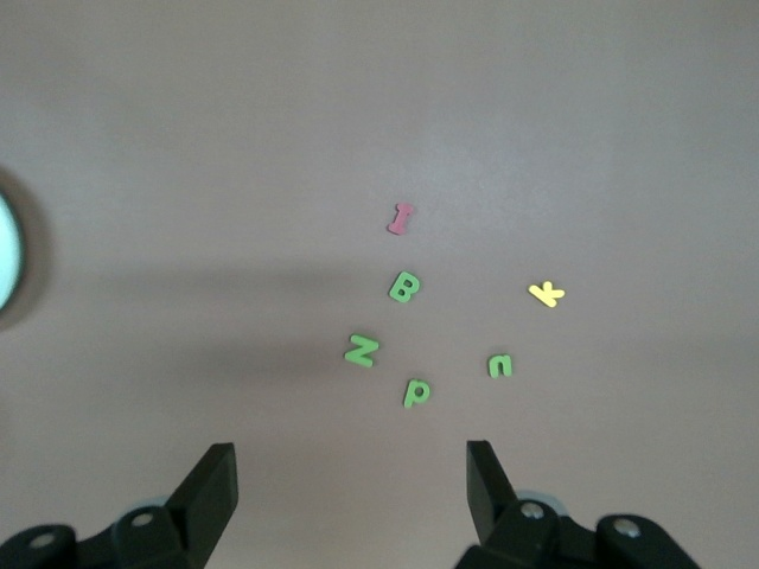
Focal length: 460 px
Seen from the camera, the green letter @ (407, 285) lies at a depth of 49.8 cm.
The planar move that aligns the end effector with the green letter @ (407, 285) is 4.2 cm to the right and 2.2 cm up.
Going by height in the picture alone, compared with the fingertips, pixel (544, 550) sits lower.
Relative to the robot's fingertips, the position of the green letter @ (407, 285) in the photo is higher.
